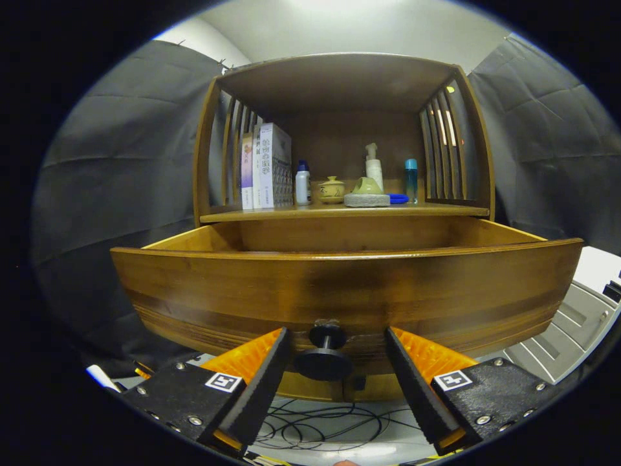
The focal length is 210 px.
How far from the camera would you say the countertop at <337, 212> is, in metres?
Looks like 0.314 metres.
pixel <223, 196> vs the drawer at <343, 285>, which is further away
I think pixel <223, 196>.
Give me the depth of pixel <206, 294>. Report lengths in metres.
I'd say 0.155 metres.
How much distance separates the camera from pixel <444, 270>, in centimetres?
Its depth is about 11.8 centimetres.
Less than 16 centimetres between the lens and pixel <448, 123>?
no
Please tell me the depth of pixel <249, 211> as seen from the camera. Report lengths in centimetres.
It's about 39.5 centimetres away.
